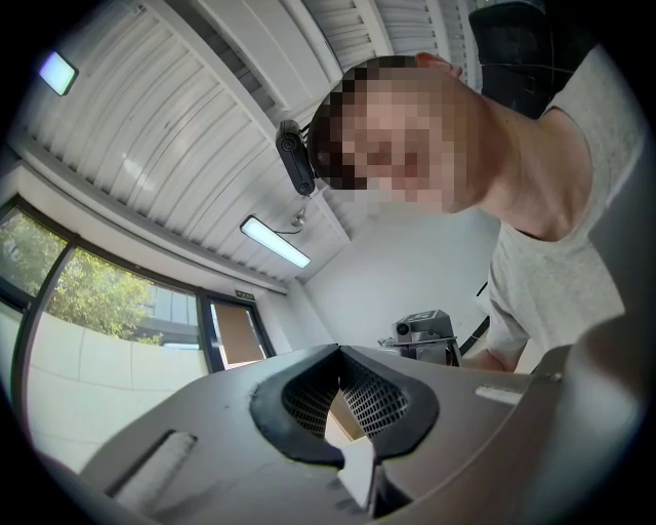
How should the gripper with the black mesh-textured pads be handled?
Keep your fingers clear of the gap between the pads in case they close.

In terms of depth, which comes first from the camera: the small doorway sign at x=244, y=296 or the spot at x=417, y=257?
small doorway sign at x=244, y=296

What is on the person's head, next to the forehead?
A black camera-like device

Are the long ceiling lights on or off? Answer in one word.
On

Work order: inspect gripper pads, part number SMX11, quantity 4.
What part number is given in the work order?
SMX11

